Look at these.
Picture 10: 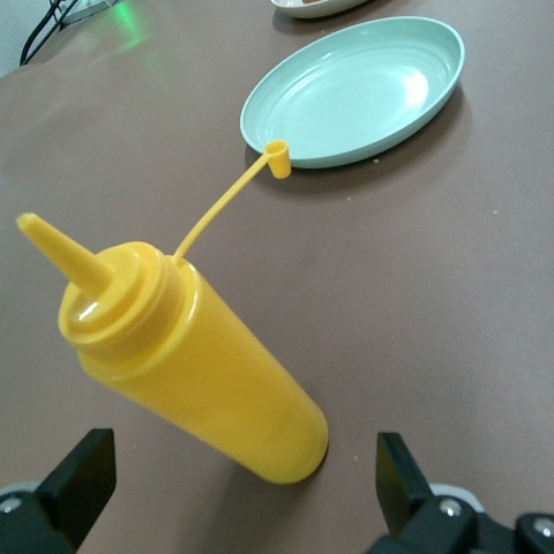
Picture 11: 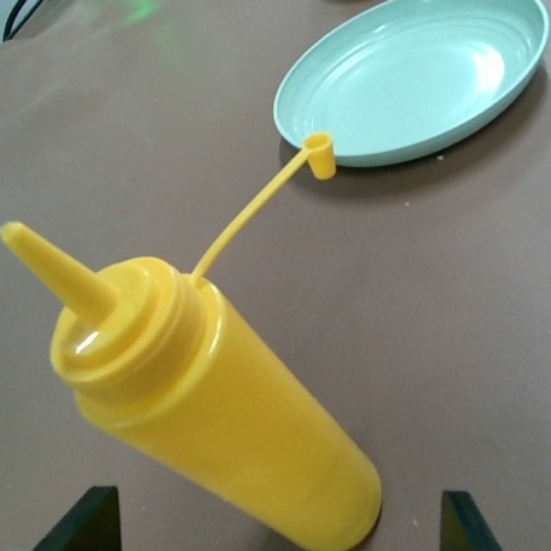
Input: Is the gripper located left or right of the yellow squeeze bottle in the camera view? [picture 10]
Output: Right.
